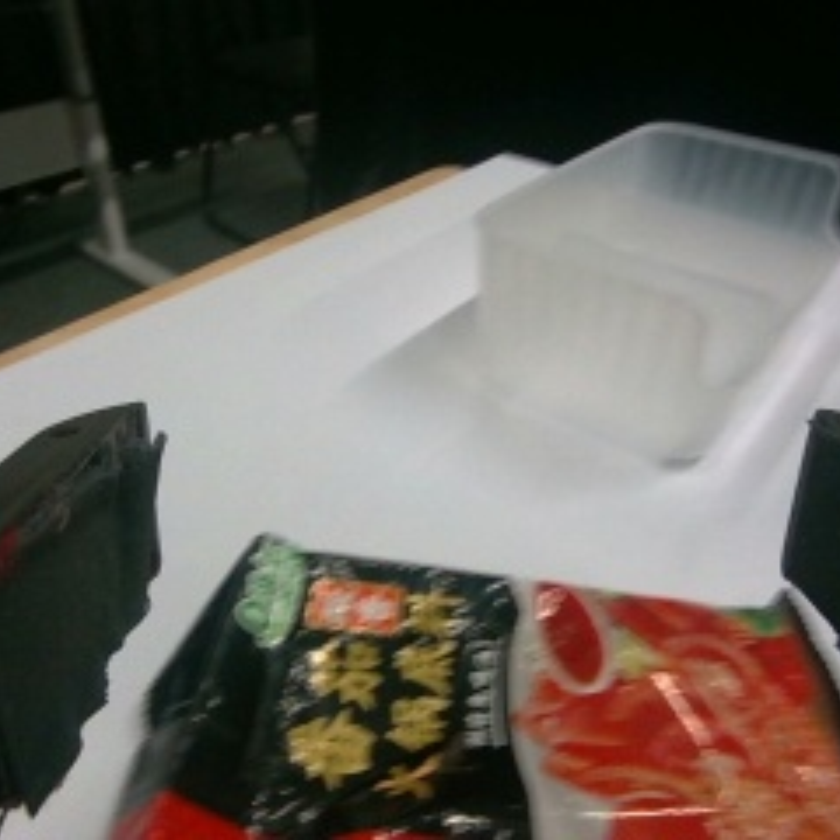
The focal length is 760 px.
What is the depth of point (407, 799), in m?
0.217
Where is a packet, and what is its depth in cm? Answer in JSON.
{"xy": [400, 701], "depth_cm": 24.3}
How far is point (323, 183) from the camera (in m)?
1.786
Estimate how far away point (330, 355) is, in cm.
44.0
